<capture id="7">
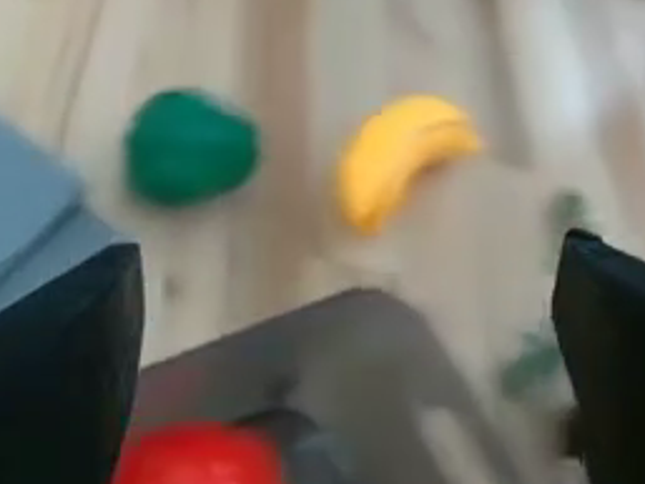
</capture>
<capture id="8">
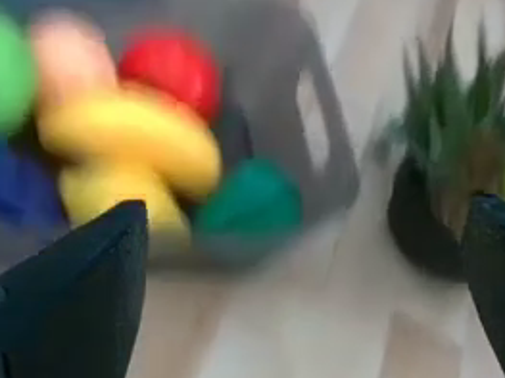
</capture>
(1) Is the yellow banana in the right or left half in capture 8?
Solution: Left
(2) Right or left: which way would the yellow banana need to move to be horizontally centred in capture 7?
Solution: Left
